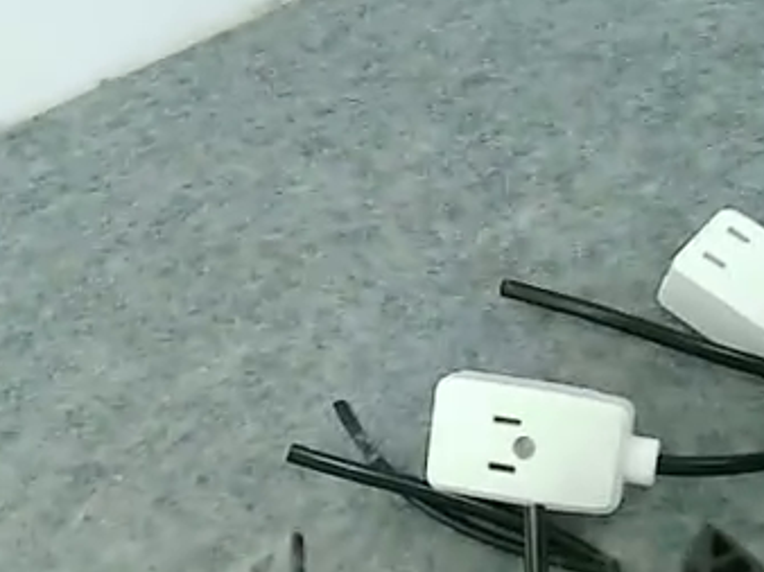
Prompt: Edge to edge, how wide is the plug at pixel (511, 439)? Answer in centimetres. Round it. Return JSON.
Response: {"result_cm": 3}

Prompt: What's the span of the plug at pixel (511, 439) along its longest direction? Answer in centimetres. Round it. Return JSON.
Response: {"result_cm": 6}

Prompt: In this picture, how far from the camera is the plug at pixel (511, 439)? Answer in centimetres. Round it. Return JSON.
Response: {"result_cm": 25}

